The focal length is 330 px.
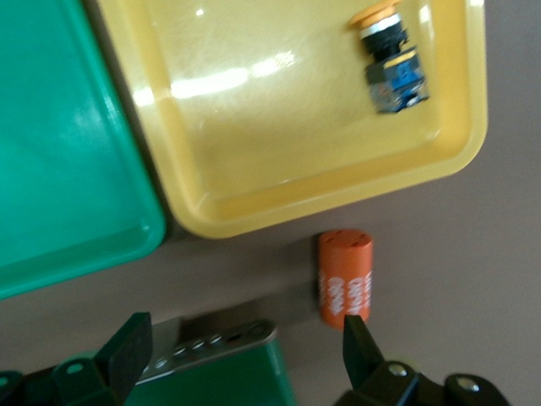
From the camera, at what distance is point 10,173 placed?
0.252 metres

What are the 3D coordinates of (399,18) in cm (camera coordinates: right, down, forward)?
(9.3, -13.7, 23.8)

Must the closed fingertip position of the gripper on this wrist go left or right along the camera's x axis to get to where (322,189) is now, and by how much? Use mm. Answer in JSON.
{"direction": "right", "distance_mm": 53}

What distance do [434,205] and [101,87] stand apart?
0.301m

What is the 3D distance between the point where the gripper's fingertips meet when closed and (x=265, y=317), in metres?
0.166

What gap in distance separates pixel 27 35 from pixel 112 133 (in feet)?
0.278

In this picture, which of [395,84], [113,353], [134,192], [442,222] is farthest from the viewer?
[442,222]

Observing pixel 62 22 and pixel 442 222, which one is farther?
pixel 442 222

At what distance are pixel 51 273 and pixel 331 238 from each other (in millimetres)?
232

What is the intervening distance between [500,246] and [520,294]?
7.0 cm

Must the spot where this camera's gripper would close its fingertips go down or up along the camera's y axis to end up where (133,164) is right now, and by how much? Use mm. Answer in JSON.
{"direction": "up", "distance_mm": 90}

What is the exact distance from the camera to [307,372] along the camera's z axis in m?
0.347

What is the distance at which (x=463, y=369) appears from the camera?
1.237ft

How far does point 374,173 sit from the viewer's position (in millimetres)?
280

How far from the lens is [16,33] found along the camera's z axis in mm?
229

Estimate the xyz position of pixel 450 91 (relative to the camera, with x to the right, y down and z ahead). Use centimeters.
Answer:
(15.0, -9.6, 27.5)

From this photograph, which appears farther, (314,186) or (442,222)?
(442,222)

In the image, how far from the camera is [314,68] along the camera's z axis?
0.264 meters

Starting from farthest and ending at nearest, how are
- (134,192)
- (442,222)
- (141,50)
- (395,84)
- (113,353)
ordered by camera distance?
(442,222), (134,192), (395,84), (141,50), (113,353)

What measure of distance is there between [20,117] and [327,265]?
0.268 meters

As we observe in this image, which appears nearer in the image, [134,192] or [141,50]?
[141,50]

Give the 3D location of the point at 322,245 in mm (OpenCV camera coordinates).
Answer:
(44, 37, 291)

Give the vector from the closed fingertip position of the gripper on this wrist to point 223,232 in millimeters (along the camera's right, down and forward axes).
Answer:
(-29, -38, 99)

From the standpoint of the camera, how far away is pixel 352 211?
0.999ft

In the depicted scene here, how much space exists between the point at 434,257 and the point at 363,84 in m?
0.187

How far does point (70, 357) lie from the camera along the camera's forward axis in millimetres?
303

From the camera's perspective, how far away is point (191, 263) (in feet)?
0.969
